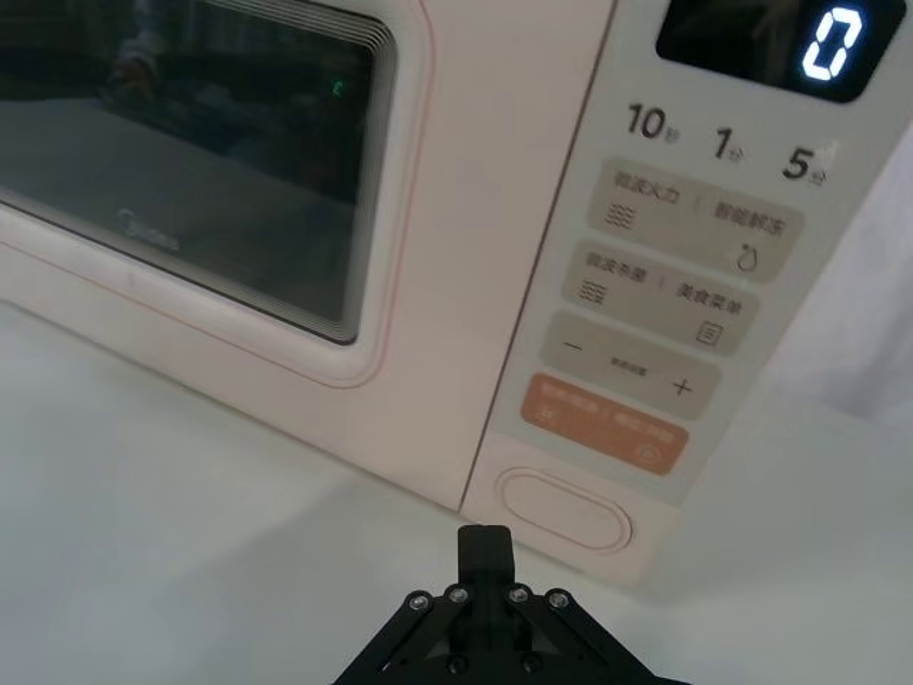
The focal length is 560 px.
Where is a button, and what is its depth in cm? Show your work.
Pixel: (562, 508)
Edges: (500, 482), (629, 540)
Apparent size = sqrt((629 - 500)^2 + (540 - 482)^2) = 141 px
Real size ≈ 5.6 cm
Depth = focal length * real size / apparent size = 560 * 5.6 / 141 = 22.2 cm
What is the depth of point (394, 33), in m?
0.17
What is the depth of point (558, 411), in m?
0.21
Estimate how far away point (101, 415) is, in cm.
27.3
